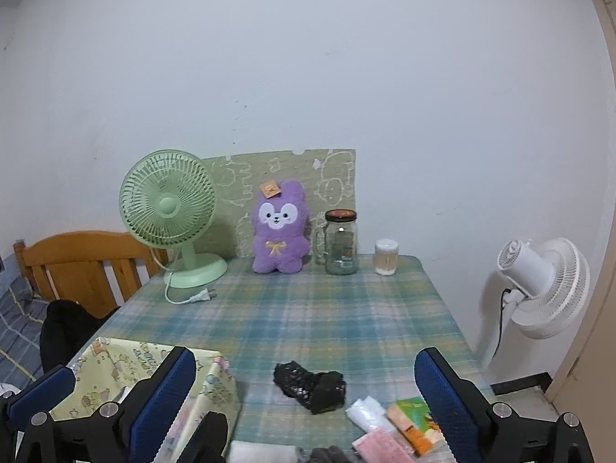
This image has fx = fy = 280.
Input: Hauling the green fan over to the purple plush, which side of the green fan is the leading side, right or left?
[1] right [2] left
Output: [1]
Input: From the viewpoint of someone facing the lens, which side is the green fan on when compared to the purple plush, left or right?
[1] left [2] right
Output: [2]
